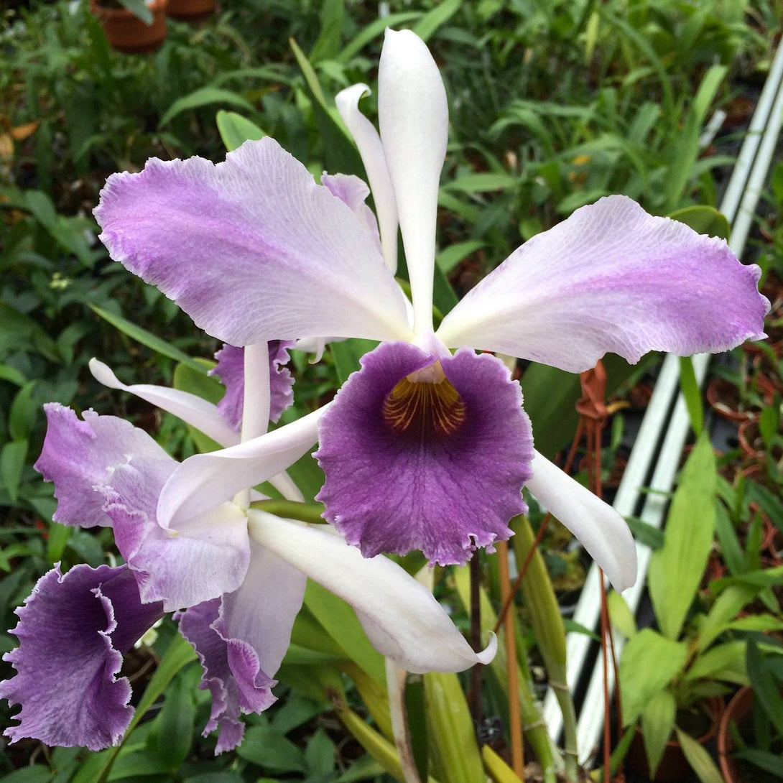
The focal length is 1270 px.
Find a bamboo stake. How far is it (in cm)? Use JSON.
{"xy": [511, 668], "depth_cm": 43.2}
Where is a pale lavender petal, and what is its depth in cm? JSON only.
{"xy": [611, 292], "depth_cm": 30.9}
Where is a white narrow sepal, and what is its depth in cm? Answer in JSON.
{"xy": [414, 154], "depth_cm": 33.4}
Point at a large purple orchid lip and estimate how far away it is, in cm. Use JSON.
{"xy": [424, 453], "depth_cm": 31.4}
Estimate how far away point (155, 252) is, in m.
0.295
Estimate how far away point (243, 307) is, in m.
0.308
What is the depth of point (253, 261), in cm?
30.5
